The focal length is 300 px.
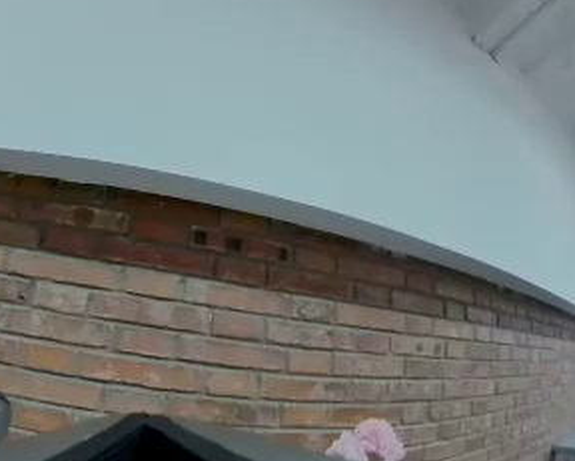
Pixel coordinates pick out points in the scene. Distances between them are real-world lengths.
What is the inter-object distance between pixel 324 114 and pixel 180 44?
0.348m

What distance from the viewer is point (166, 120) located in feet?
1.664

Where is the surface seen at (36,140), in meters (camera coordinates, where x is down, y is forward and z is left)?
(-0.169, 0.375, 0.391)

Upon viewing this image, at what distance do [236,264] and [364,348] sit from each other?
0.379 metres

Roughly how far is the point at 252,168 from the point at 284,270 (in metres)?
0.244

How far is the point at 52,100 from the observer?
1.339ft

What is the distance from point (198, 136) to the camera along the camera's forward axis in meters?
0.528

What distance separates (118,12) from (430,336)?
113.5 cm

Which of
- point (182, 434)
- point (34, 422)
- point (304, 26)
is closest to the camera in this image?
point (182, 434)

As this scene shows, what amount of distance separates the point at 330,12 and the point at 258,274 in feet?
2.811

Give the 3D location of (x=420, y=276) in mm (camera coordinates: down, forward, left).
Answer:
(122, 914, -386)

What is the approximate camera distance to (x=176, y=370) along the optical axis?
0.502 metres

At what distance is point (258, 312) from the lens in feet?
2.051

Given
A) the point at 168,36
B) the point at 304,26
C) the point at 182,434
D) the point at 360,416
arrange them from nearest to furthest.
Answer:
the point at 182,434
the point at 168,36
the point at 360,416
the point at 304,26

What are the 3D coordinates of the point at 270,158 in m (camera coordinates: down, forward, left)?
(-0.136, 0.589, 0.028)

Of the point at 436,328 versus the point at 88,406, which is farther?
the point at 436,328

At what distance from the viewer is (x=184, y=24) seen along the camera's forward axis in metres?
0.614

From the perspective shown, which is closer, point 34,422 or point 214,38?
point 34,422

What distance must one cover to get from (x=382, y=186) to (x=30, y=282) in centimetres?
76.4

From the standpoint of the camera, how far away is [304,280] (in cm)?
70.6

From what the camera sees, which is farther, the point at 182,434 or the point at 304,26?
the point at 304,26

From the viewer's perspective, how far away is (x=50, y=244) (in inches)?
17.66

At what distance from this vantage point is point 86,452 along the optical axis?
0.054 m
